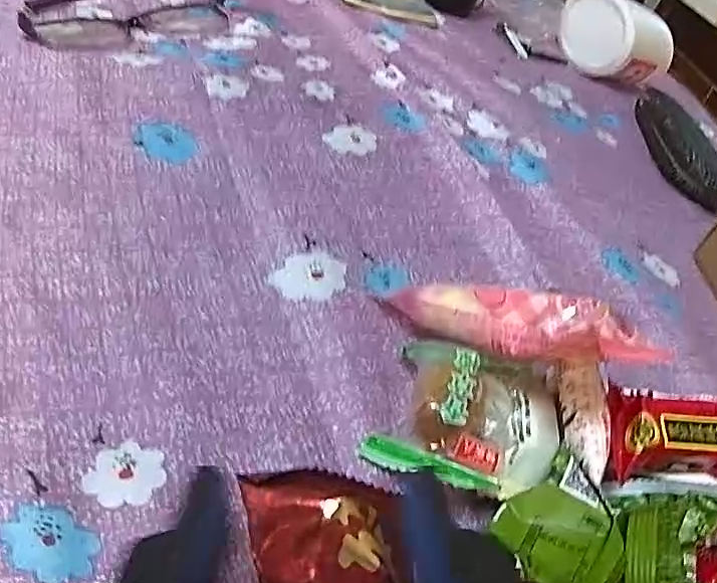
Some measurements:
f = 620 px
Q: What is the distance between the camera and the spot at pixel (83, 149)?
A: Roughly 21.4 cm
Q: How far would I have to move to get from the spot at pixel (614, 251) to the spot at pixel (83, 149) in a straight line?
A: Roughly 25.5 cm
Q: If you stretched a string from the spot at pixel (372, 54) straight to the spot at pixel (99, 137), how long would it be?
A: Roughly 19.0 cm
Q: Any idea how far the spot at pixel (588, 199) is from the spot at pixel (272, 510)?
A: Roughly 27.8 cm
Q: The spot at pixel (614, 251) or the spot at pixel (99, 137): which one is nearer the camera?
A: The spot at pixel (99, 137)
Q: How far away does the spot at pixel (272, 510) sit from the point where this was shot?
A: Roughly 13.8 cm
